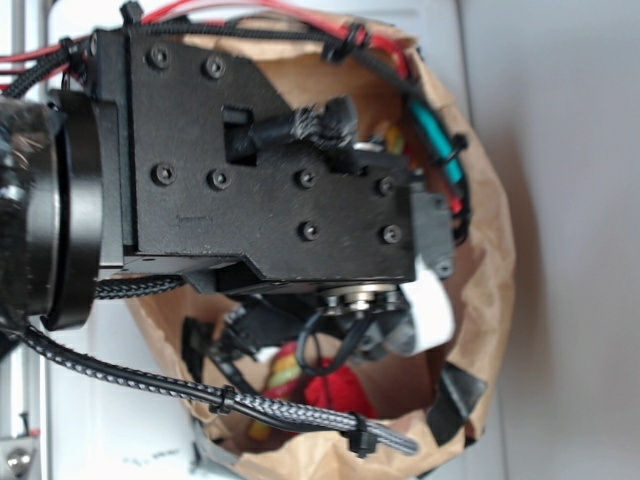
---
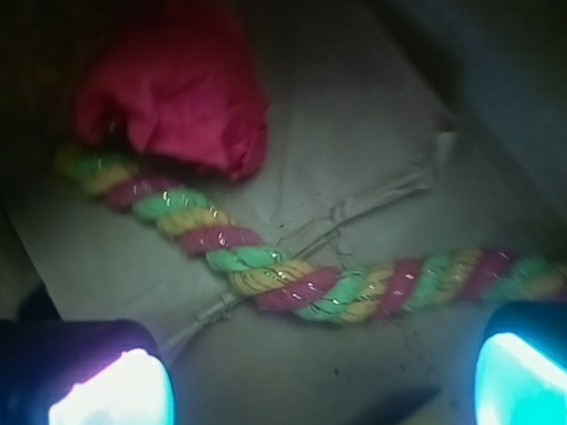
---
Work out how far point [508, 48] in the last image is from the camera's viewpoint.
0.125 metres

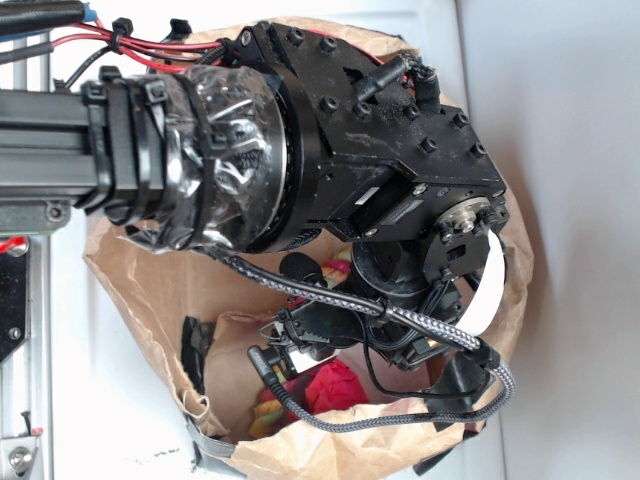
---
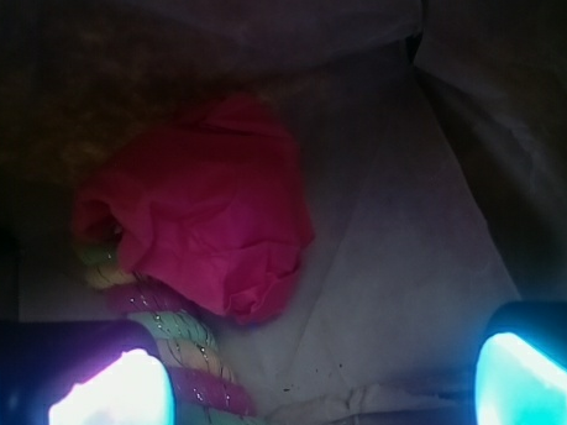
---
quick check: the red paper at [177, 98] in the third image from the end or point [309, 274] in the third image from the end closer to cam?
the red paper at [177, 98] in the third image from the end

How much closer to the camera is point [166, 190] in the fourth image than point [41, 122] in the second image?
0.059 metres

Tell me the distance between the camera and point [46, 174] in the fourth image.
0.134 metres

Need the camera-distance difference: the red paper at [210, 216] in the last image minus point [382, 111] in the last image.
-0.043 metres

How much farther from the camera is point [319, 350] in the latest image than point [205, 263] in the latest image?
0.028 metres

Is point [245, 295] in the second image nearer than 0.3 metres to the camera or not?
yes

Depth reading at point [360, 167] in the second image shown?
0.147 metres

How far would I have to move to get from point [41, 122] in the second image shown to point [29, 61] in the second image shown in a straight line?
0.026 metres

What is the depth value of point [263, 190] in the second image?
0.152 metres

